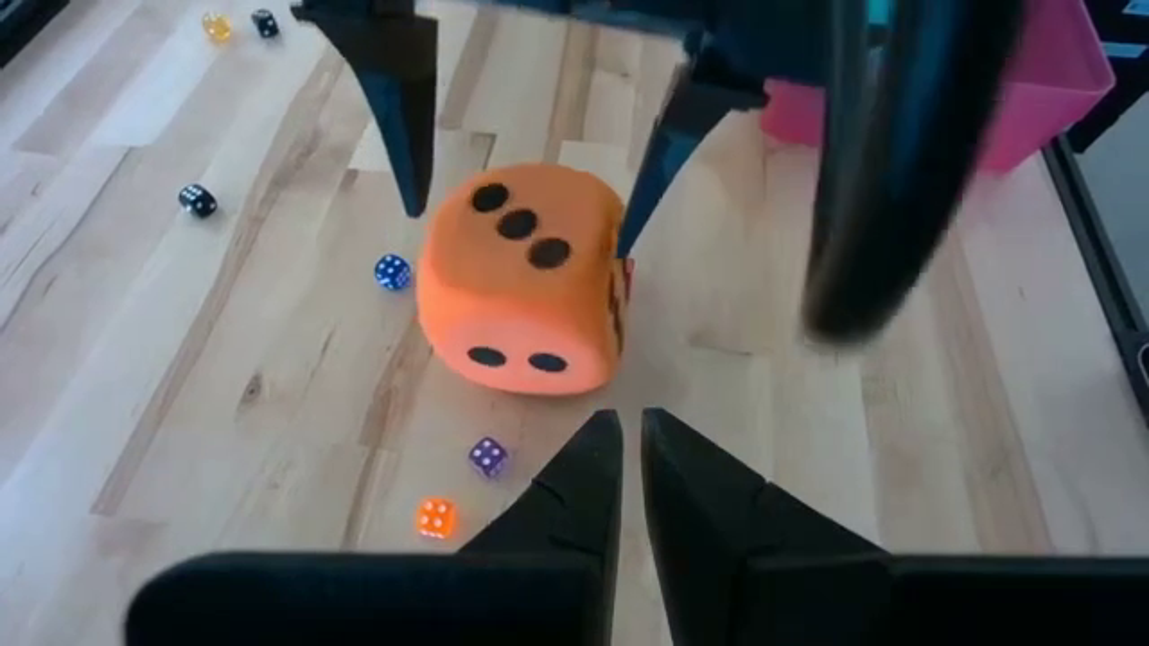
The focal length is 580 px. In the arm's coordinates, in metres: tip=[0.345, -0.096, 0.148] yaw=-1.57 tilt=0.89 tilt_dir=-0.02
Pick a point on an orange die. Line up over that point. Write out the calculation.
Orange die: pixel (521, 286)
Spot straight below the gripper: (593, 566)
Gap right in the image ≈ -0.030 m
Gap up in the image ≈ 0.086 m
Image right, in the arm's axes = (cos(yaw), sin(yaw)) = (cos(-1.57), sin(-1.57)) = (0.001, -1.000)
Image up, in the arm's axes = (-sin(yaw), cos(yaw)) = (1.000, 0.001)
Move = gap right × image right + gap up × image up = -0.030 × (0.001, -1.000) + 0.086 × (1.000, 0.001) = (0.086, 0.030) m
Goal = tip + move = (0.345, -0.096) + (0.086, 0.030) = (0.431, -0.066) m
Length of the move = √(0.086² + 0.030²) = 0.091 m
Lined up before the move (within 0.02 m)? 0.091 ≥ 0.02, so no
